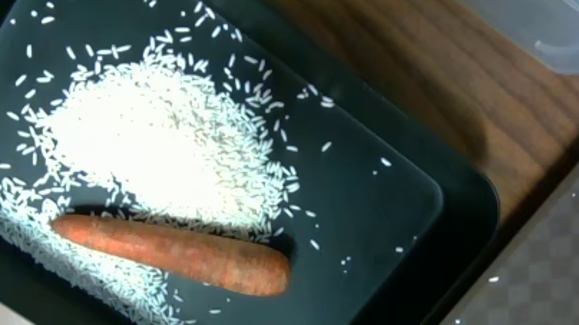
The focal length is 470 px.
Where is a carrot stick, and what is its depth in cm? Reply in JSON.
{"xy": [241, 267], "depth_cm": 24.1}
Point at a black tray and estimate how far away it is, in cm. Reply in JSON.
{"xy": [366, 307], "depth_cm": 26.8}
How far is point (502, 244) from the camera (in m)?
0.264
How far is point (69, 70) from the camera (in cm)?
24.2
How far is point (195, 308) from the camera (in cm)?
26.8
